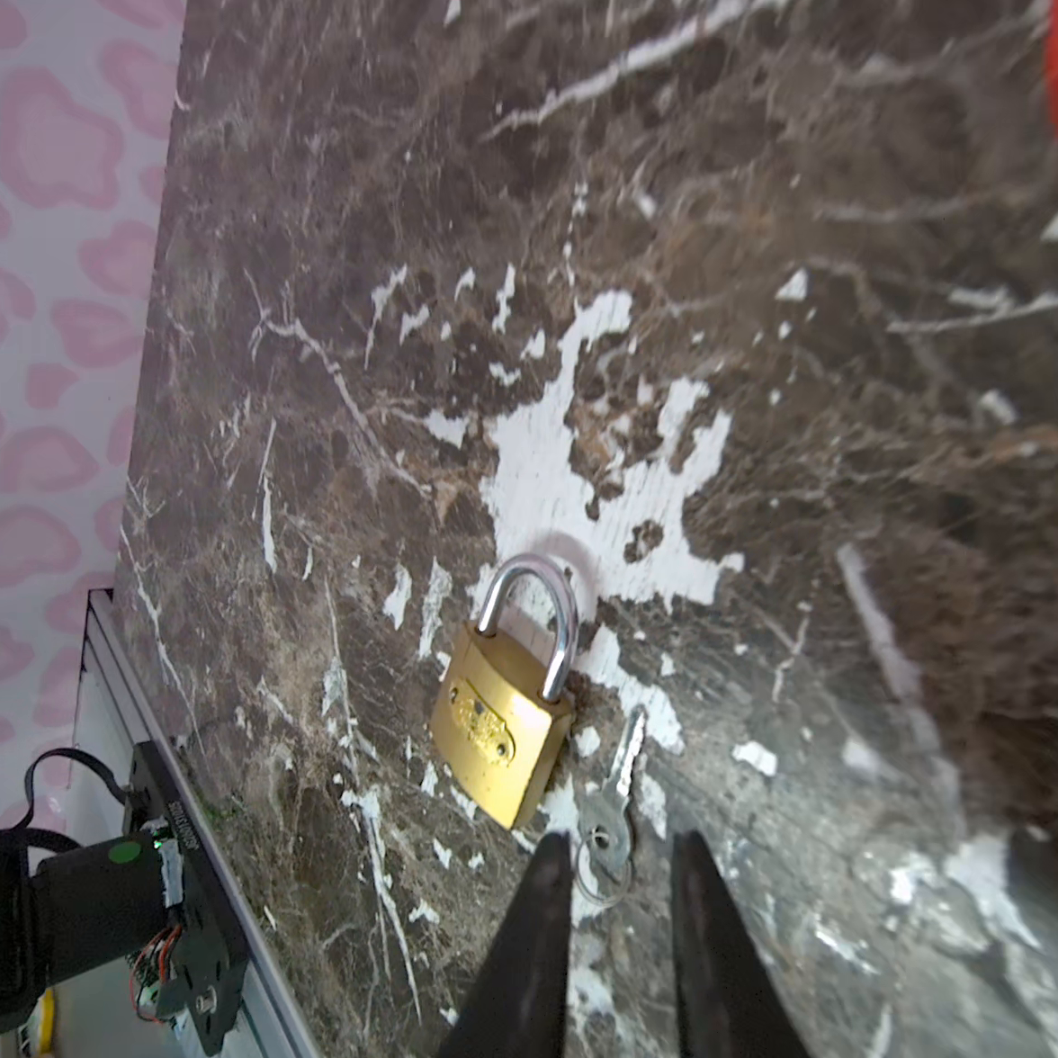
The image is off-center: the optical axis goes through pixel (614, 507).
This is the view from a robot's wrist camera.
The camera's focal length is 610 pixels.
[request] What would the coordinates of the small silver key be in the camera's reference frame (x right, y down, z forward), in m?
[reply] (-0.003, 0.083, 0.173)
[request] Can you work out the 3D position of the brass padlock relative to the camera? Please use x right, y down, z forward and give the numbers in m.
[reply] (-0.033, 0.052, 0.176)
